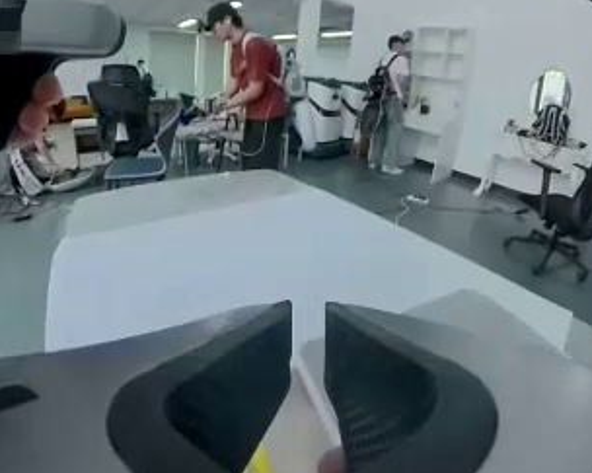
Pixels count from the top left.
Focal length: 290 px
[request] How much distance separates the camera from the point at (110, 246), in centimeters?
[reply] 50.6 cm
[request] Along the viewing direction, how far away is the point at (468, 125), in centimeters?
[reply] 281.1 cm
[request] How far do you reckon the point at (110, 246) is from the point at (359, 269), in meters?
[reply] 0.451 m
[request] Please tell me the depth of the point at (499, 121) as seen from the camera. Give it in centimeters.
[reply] 253.2 cm
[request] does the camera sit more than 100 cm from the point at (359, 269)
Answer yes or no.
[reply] no
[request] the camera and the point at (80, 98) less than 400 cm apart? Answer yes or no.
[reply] no
